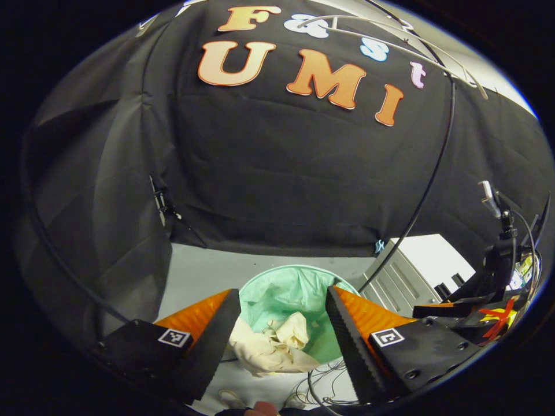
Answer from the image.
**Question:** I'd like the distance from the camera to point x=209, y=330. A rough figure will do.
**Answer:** Point x=209, y=330 appears at a camera distance of 8 centimeters.

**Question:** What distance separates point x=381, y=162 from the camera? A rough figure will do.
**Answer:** Looking through the camera, point x=381, y=162 is about 75 centimeters away.

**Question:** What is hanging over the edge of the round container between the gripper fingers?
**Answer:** A cream-coloured cloth

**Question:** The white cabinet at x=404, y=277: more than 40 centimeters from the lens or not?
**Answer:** Yes

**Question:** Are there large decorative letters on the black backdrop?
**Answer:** Yes, there are.

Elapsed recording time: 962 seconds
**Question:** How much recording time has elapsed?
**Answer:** 962 seconds

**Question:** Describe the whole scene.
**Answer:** A wide fisheye view shows a gripper with two black and orange fingers reaching toward a round mint-green container with cream cloth in it. Behind it is a black fabric backdrop with colourful letters near the top. Some equipment and cables are at the right, and more cables lie on the pale floor.

